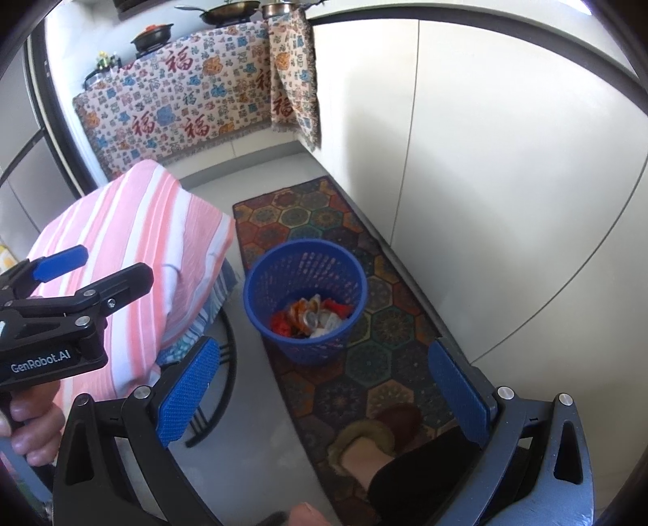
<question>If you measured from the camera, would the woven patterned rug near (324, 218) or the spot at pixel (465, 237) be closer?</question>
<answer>The spot at pixel (465, 237)</answer>
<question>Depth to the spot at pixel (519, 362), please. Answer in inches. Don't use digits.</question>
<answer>Fourteen inches</answer>
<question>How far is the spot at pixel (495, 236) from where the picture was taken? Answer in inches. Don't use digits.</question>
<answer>Thirteen inches</answer>
